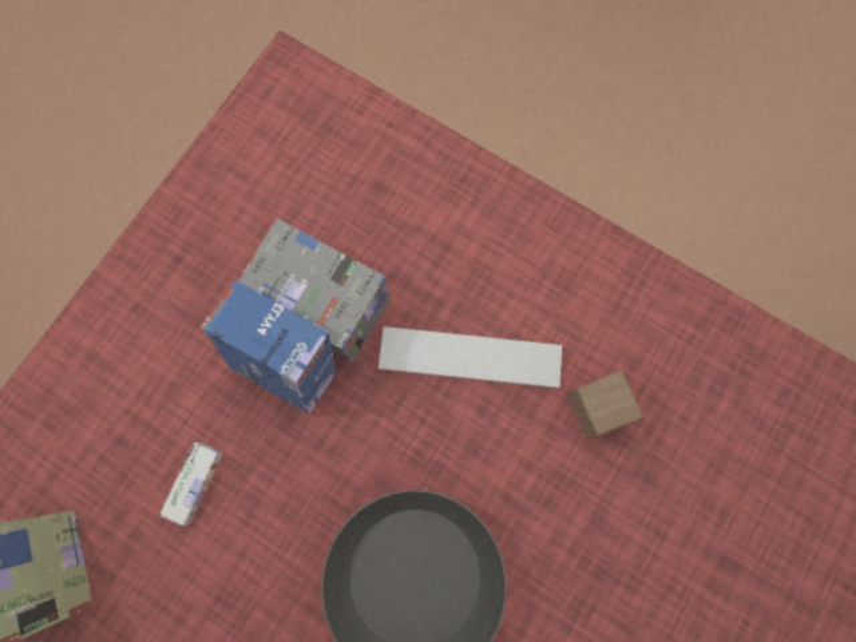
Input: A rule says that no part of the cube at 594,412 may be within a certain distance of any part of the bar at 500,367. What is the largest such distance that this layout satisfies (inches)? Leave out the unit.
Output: 0.3
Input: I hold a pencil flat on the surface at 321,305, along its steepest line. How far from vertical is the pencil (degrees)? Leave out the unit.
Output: 90
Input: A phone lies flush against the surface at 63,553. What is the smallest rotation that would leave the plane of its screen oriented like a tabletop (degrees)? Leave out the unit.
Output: 90
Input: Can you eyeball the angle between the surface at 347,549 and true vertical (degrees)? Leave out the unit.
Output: 34
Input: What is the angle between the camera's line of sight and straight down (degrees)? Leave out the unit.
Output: 12
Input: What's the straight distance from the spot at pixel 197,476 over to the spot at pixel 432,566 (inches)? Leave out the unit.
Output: 7.1
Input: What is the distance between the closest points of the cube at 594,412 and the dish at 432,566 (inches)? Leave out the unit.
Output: 3.9
